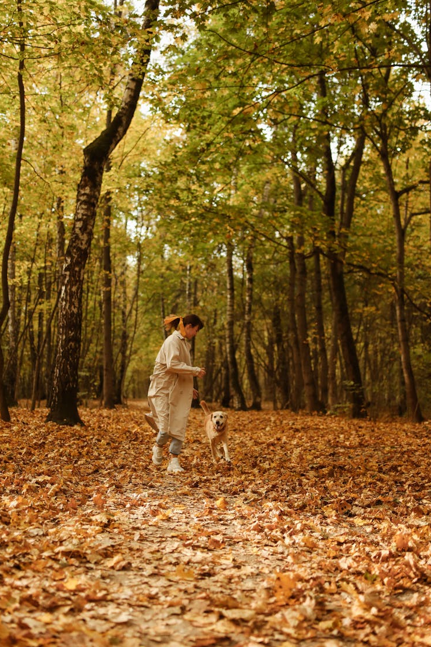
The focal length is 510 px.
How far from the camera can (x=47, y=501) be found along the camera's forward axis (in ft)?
17.5

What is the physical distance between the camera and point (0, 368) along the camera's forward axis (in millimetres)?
10610

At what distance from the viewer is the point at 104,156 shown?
38.2 ft

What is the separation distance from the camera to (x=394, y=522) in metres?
5.19

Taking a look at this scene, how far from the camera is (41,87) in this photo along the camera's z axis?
1588cm

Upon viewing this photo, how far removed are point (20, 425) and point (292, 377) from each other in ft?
52.5

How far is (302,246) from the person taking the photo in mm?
15224

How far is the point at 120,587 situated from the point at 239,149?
896 centimetres

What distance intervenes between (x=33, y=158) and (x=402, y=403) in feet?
54.4

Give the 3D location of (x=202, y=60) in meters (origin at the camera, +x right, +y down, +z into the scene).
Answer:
(-0.26, -5.13, 9.98)

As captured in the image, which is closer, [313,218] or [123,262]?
[313,218]

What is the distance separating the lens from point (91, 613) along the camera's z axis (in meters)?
2.97

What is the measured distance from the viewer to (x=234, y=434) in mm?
12476

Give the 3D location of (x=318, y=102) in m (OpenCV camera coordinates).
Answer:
(2.59, -5.56, 12.91)

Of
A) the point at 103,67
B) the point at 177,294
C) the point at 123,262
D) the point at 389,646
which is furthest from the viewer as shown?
the point at 177,294

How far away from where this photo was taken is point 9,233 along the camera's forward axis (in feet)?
34.5

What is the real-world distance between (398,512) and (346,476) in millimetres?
1851

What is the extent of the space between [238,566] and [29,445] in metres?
5.76

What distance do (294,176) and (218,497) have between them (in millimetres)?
14278

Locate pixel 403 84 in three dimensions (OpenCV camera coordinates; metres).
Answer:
(5.27, -6.69, 14.37)

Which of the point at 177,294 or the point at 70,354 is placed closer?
the point at 70,354

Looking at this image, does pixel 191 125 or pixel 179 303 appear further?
pixel 179 303

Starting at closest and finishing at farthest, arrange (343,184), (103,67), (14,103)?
(103,67), (14,103), (343,184)
